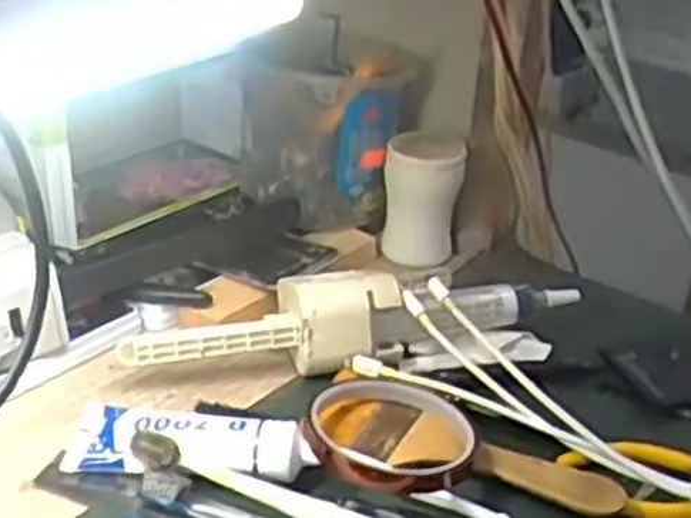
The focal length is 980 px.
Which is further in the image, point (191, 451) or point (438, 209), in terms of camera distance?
point (438, 209)

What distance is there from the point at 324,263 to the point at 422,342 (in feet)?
0.339

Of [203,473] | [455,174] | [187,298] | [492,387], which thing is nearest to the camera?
[203,473]

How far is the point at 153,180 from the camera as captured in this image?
0.740 m

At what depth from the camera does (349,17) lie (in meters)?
0.768

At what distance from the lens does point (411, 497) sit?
1.550 feet

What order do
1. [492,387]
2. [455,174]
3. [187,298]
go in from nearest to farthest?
[492,387] → [187,298] → [455,174]

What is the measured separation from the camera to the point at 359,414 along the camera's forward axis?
0.529 m

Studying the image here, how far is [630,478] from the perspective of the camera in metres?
0.494

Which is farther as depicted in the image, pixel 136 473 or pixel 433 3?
pixel 433 3

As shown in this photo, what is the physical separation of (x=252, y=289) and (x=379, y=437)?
0.148 metres

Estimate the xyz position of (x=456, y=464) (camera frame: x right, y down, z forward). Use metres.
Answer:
(0.054, 0.101, 0.481)

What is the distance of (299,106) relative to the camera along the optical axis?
0.663 meters

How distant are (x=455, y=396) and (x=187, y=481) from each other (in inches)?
5.92

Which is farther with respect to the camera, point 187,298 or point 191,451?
point 187,298

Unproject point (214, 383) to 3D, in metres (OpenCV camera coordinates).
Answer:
(-0.077, 0.073, 0.570)

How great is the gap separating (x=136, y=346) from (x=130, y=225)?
8.04 inches

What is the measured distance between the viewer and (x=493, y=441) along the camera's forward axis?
527 millimetres

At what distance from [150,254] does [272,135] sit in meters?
0.128

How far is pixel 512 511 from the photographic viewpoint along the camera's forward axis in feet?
1.541

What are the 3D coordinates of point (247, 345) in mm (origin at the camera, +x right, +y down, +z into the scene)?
(-56, 49, 553)

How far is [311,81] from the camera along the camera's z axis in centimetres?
65.1

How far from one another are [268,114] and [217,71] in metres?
0.161
